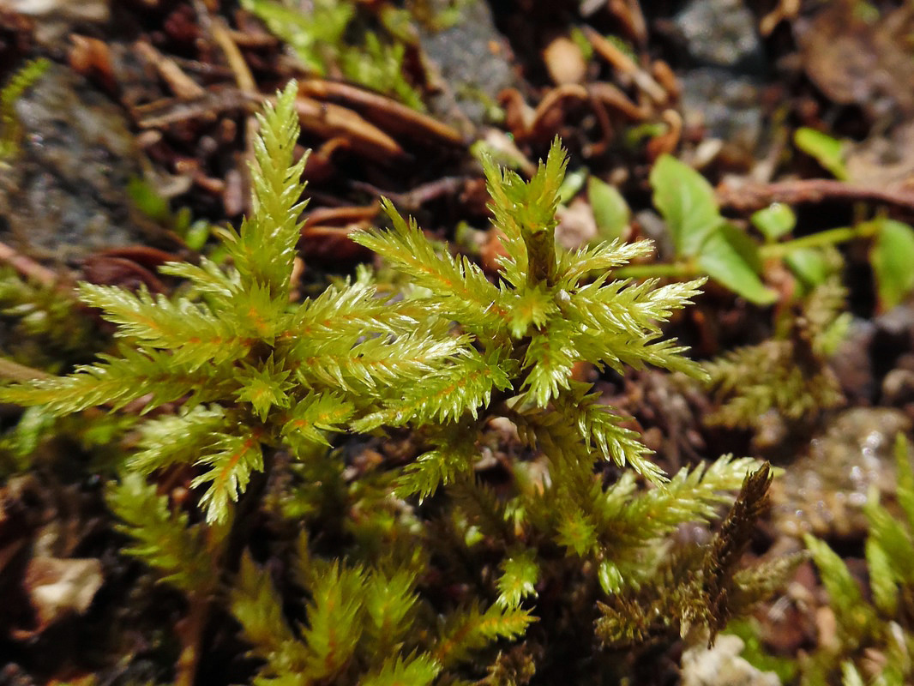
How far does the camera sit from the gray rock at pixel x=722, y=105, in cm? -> 7
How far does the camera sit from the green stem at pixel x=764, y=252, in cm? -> 6
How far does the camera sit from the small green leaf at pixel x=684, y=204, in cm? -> 6
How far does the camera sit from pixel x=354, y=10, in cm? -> 6
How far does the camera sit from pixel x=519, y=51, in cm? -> 6
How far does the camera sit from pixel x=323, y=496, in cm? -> 4
